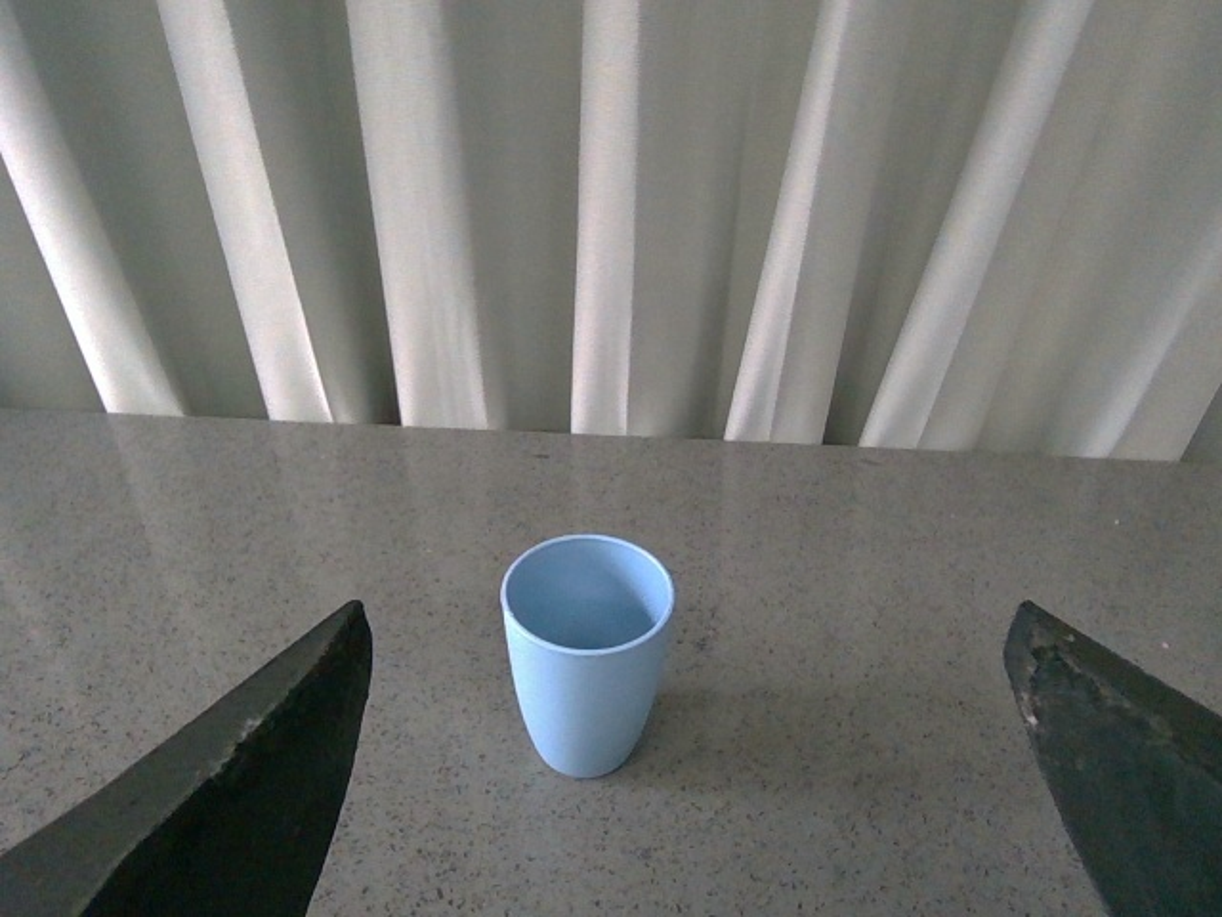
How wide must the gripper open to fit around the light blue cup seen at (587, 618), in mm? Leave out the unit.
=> 67
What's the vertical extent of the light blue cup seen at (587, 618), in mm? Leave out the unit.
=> 108
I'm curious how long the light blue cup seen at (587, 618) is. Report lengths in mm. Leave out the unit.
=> 118
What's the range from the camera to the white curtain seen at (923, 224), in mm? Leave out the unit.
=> 583
